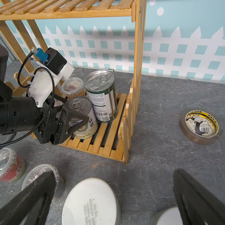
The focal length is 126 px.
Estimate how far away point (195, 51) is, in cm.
45.4
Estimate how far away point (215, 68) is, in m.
0.47
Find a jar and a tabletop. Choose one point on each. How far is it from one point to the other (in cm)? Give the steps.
Jar: pixel (90, 203), depth ~ 19.6 cm
Tabletop: pixel (189, 93), depth ~ 44.4 cm
Gap in the image plane ~ 35.6 cm
Depth gap = 44.4 - 19.6 = 24.8 cm
Total distance = sqrt(gap in the image plane**2 + depth gap**2) = sqrt(35.6**2 + 24.8**2) = 43.4 cm
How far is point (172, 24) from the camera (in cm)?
42.0
